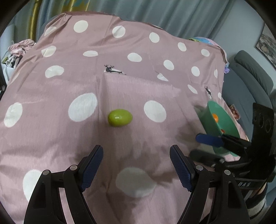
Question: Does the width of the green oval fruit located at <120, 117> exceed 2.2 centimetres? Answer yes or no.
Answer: Yes

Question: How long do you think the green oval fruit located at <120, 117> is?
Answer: 5.0 centimetres

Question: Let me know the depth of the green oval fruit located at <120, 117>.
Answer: 19.6 centimetres

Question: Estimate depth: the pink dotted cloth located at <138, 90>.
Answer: 29.3 centimetres

